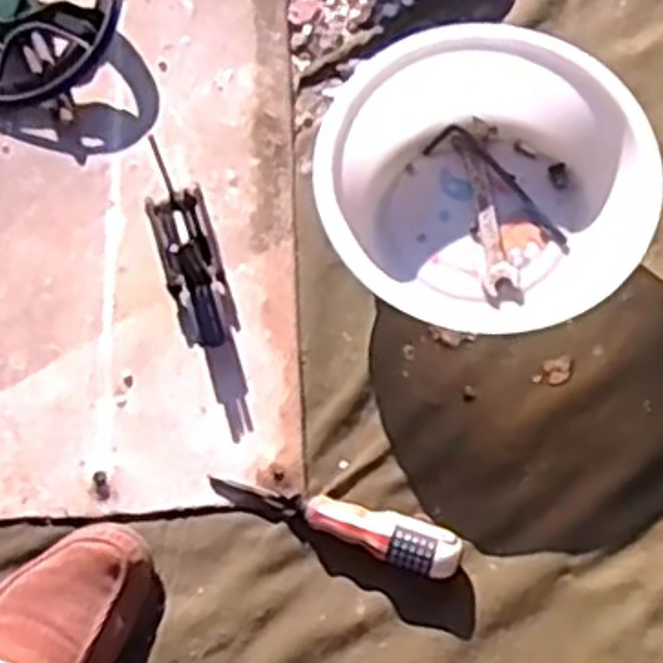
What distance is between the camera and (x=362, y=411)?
78.0cm

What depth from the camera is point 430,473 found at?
2.513 ft

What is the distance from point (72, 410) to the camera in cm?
79.5

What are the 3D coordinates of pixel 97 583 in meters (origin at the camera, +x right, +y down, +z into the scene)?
(-0.161, 0.176, 0.711)

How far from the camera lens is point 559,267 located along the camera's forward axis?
2.608ft

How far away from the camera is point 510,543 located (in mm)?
749

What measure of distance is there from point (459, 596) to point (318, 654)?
110 mm

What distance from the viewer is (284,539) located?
75.6 cm

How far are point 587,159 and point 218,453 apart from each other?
14.80 inches

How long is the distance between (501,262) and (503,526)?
8.18 inches

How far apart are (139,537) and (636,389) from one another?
15.40 inches

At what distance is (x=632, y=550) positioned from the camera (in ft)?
2.41

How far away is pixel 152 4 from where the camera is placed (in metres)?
0.91

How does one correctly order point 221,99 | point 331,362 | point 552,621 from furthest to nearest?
point 221,99
point 331,362
point 552,621

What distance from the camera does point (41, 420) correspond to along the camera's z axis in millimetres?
795

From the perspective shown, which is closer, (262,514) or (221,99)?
(262,514)

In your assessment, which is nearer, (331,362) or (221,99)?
(331,362)

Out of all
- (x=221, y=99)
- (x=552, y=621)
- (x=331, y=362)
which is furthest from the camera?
(x=221, y=99)

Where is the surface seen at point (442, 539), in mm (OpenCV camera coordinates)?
(81, 151, 727)

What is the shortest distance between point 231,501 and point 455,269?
0.25m

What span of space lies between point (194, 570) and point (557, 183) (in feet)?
1.37

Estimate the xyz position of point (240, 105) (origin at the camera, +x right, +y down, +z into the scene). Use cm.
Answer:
(-7.5, -18.9, 87.9)

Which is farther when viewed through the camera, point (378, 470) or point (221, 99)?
point (221, 99)
